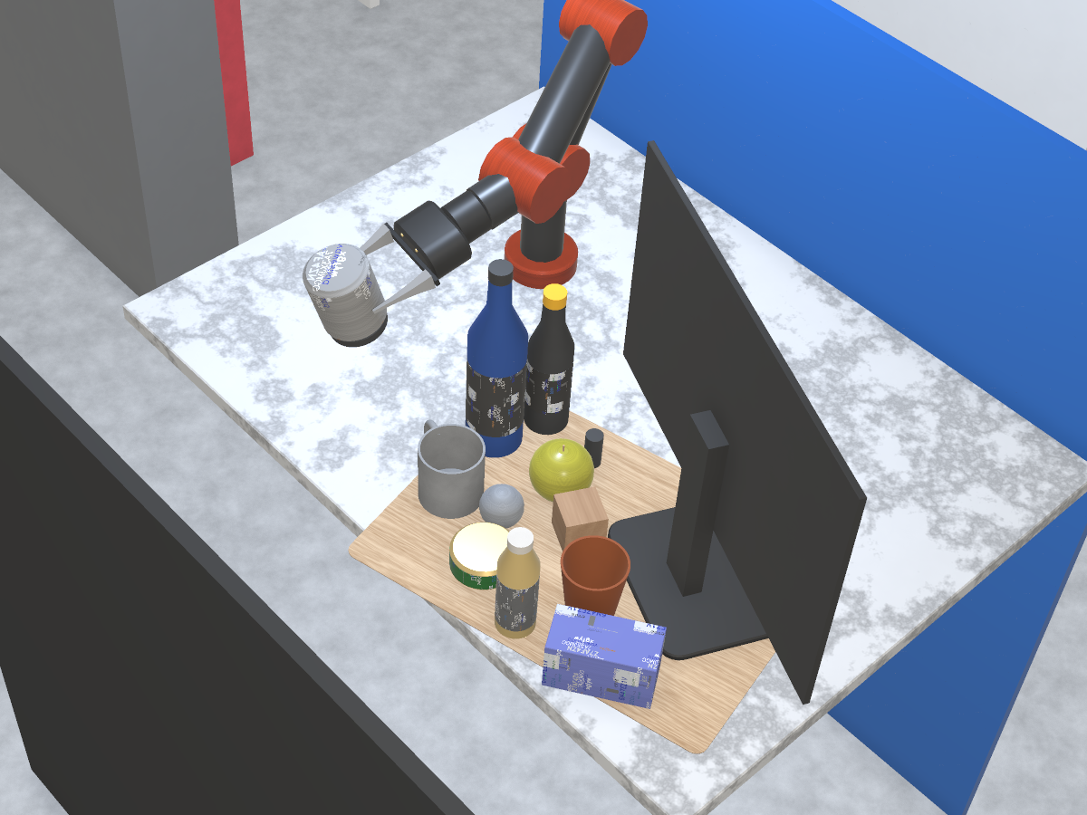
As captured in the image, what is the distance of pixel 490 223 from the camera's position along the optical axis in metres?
2.24

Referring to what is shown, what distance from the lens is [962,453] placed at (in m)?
2.36

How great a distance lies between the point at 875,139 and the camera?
2364 millimetres

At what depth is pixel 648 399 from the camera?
2.21 meters

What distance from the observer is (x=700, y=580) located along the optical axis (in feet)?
7.03

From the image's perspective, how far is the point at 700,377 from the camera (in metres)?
2.01

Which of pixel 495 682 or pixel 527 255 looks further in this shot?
pixel 495 682

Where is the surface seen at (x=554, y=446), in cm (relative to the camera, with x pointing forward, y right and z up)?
(222.5, 1.4, -5.0)

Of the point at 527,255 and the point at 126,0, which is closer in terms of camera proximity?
the point at 527,255

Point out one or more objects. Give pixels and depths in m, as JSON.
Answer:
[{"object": "cube", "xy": [578, 515], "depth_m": 2.177}, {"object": "mug", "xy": [450, 457], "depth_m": 2.271}]

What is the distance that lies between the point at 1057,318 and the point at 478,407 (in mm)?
754

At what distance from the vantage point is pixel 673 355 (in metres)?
2.09

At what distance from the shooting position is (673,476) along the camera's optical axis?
2301 millimetres

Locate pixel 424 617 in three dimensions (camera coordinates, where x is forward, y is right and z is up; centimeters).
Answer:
(323.8, -21.9, -38.5)

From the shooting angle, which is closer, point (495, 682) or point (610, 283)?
point (610, 283)

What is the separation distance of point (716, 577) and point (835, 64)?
71.1cm

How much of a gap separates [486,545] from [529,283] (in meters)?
0.51

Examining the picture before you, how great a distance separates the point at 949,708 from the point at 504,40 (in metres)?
2.29
